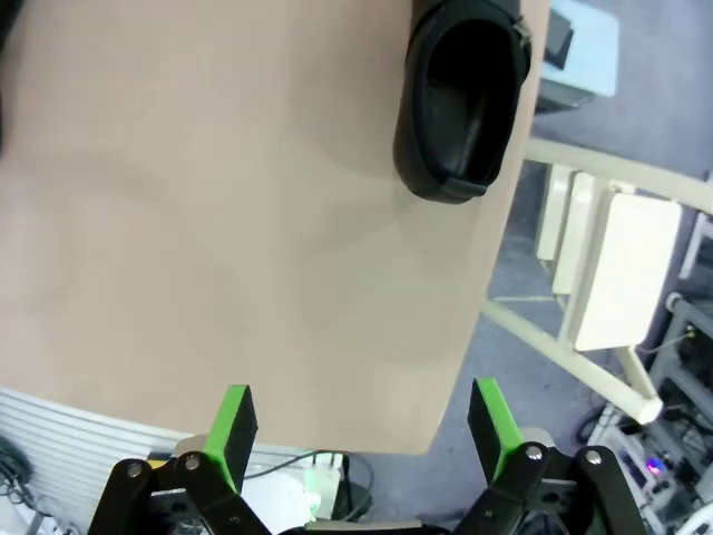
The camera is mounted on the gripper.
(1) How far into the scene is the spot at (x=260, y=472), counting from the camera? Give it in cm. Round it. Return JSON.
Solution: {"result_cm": 61}
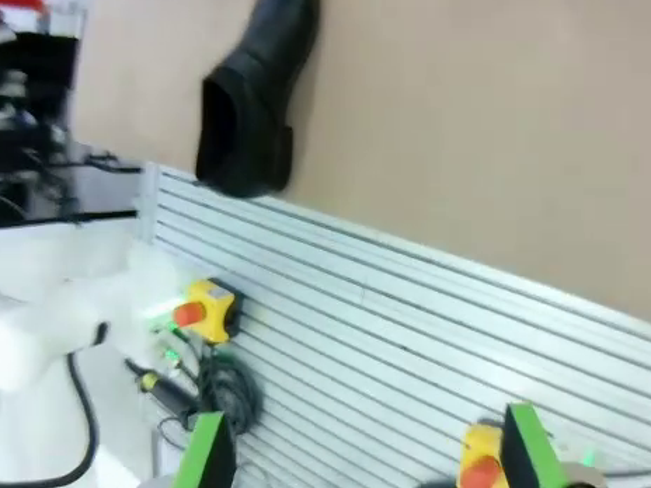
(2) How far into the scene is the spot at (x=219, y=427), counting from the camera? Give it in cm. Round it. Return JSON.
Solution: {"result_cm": 13}
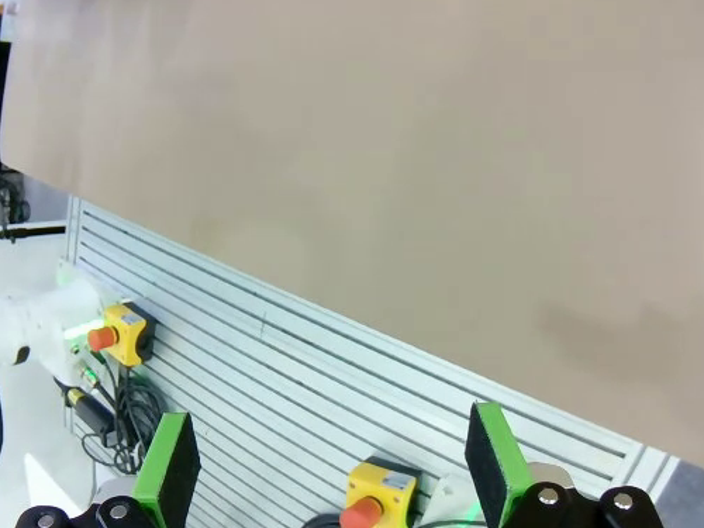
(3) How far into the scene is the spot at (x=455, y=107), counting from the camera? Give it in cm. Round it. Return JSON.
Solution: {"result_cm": 37}
